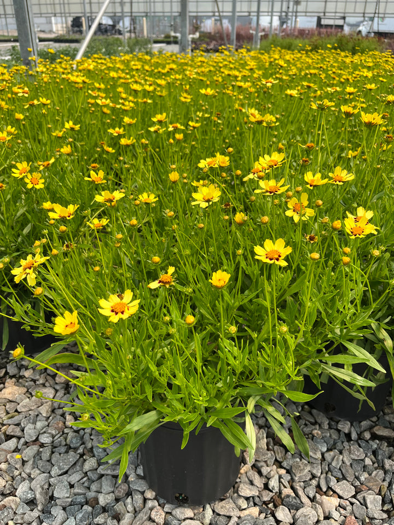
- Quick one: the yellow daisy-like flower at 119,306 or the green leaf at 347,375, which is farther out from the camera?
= green leaf
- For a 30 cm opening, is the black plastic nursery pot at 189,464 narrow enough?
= yes
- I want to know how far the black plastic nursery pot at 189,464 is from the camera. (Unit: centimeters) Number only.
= 103
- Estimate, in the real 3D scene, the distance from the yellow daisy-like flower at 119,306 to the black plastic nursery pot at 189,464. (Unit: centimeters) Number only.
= 34
